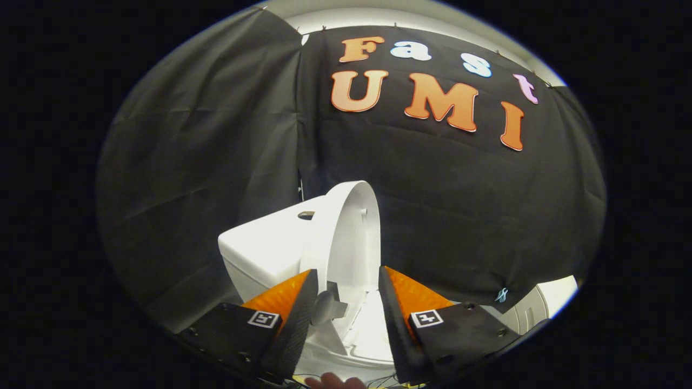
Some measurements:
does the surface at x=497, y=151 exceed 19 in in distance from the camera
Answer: Yep
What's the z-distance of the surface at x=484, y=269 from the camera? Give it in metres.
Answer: 0.84 m
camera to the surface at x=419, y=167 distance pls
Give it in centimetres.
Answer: 89 cm
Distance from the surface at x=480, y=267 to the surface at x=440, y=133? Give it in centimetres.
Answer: 98 cm
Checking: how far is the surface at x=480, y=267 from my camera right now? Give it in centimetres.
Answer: 85 cm
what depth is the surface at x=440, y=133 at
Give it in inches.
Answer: 31 in
